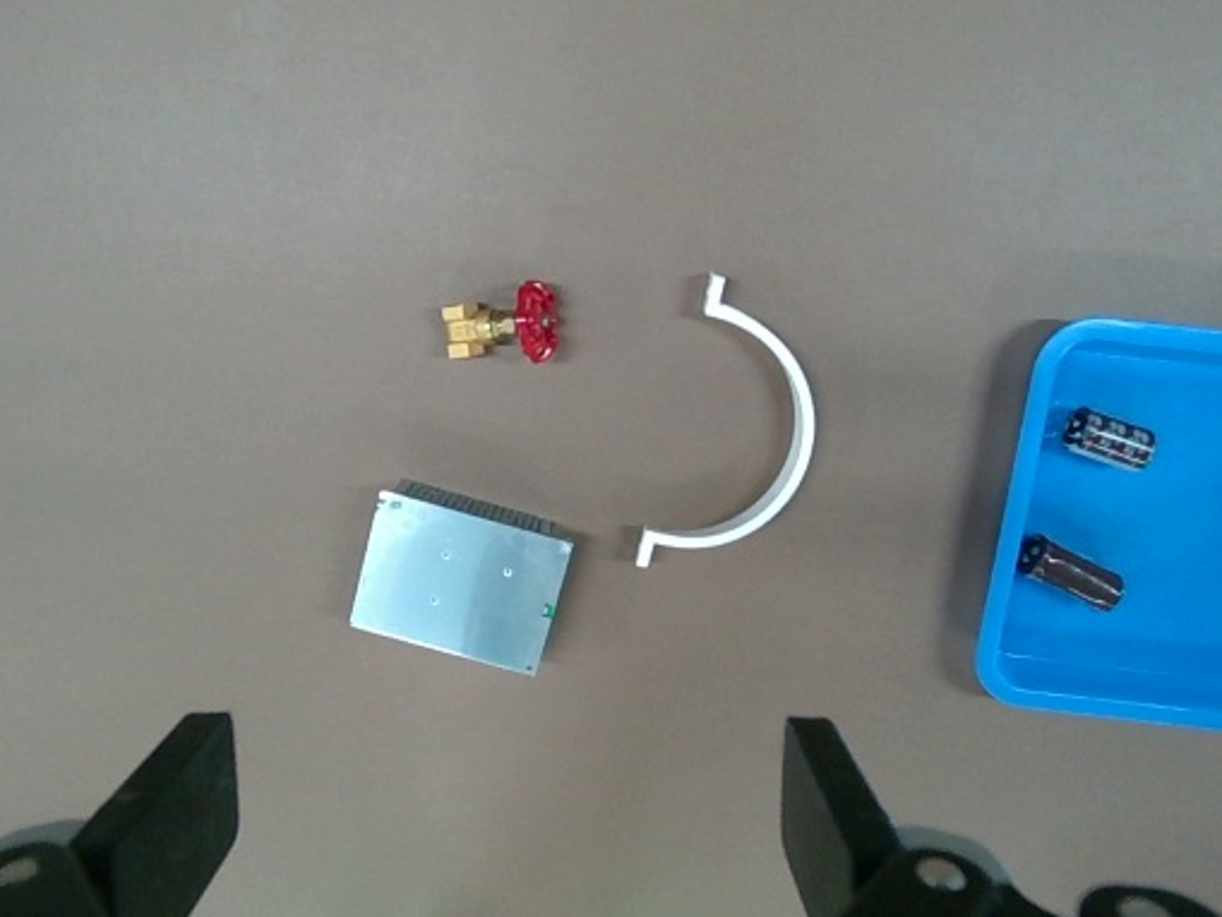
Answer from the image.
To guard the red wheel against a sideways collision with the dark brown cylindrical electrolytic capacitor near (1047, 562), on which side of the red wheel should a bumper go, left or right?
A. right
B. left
A
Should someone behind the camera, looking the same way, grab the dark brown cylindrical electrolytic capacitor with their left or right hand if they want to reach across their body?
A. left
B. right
A
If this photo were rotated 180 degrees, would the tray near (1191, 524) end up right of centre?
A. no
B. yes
A
